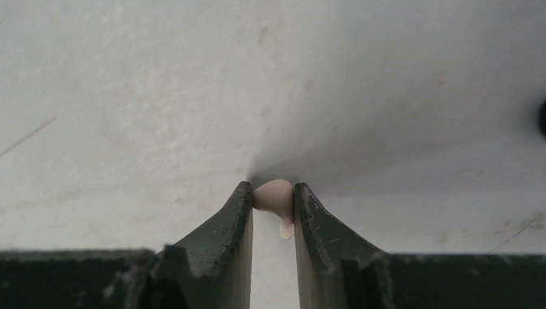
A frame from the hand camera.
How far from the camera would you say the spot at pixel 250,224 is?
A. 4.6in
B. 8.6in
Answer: A
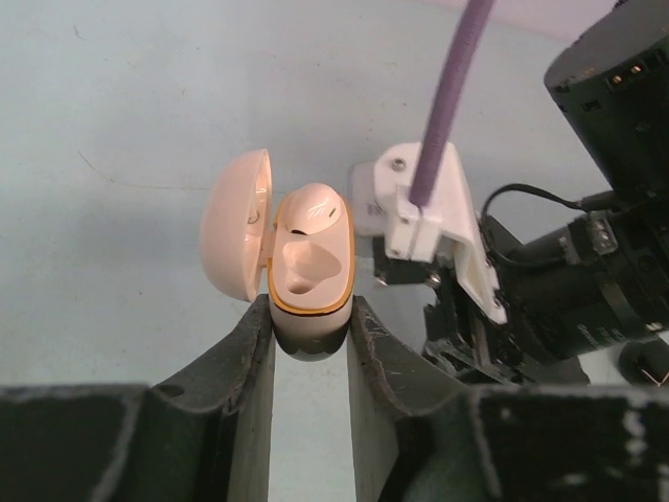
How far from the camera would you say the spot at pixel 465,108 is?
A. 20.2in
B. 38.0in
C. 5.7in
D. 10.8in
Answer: A
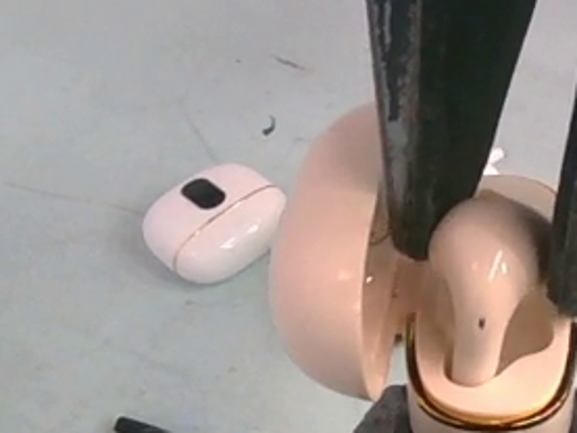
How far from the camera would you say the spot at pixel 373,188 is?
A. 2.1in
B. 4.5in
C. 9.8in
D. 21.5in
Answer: B
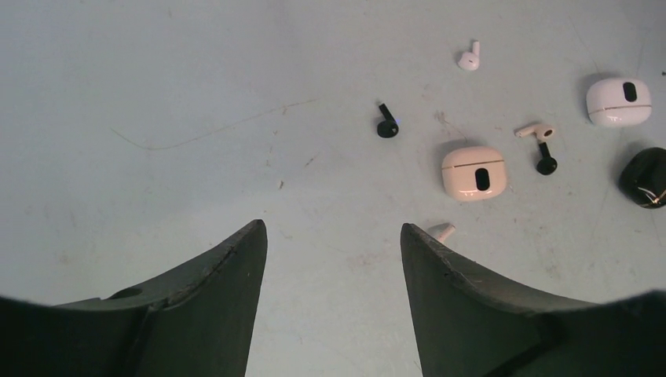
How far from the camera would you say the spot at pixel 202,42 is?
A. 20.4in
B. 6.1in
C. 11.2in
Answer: C
